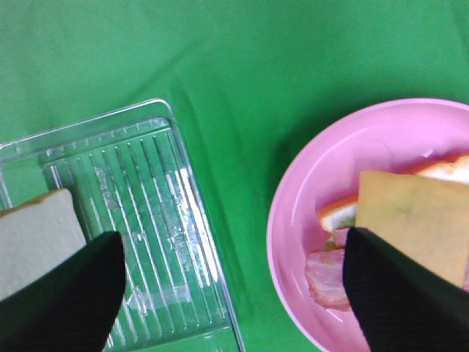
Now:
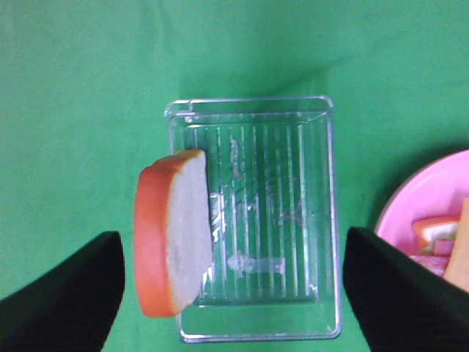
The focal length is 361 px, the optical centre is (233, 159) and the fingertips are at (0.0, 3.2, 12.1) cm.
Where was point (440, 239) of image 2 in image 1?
[340, 227]
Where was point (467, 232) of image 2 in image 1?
[367, 213]
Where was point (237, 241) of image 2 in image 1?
[132, 278]
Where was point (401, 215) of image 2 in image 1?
[301, 205]
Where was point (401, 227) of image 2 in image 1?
[306, 219]
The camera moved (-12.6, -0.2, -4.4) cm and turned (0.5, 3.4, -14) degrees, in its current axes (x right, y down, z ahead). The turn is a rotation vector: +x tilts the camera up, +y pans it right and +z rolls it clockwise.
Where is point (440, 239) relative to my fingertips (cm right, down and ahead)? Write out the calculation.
In image 1: (340, 227)
Lens distortion: small
Without the rotation = (340, 227) rotated by (-0.5, -3.4, 14) degrees = (298, 250)
Shift in x = 298 - 440 = -142 px
Pixels from centre = 298 - 233 = 65 px
Depth = (focal length * move right - pixels from centre * move ahead) / shift = (361 * (-12.6) - 65 * (-4.4)) / (-142) = (-4548.6 - (-286)) / (-142) = -4262.6 / (-142) = 30.0 cm
Right of the camera ~ 17.1 cm
Down from the camera ~ 6.5 cm
Offset = (right, down, depth) - fingertips = (17.1, 6.5, 30.0) - (0.0, 3.2, 12.1) = (17.1, 3.3, 17.9) cm
Between the fingers? no
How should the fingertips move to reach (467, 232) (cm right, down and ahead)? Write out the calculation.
In image 1: (367, 213)
Lens distortion: small
Without the rotation = (367, 213) rotated by (-0.5, -3.4, 14) degrees = (327, 243)
Shift in x = 327 - 467 = -140 px
Pixels from centre = 327 - 233 = 94 px
Depth = (focal length * move right - pixels from centre * move ahead) / shift = (361 * (-12.6) - 94 * (-4.4)) / (-140) = (-4548.6 - (-413.6)) / (-140) = -4135 / (-140) = 29.5 cm
Right of the camera ~ 18.9 cm
Down from the camera ~ 5.9 cm
Offset = (right, down, depth) - fingertips = (18.9, 5.9, 29.5) - (0.0, 3.2, 12.1) = (18.9, 2.7, 17.4) cm
Between the fingers? no
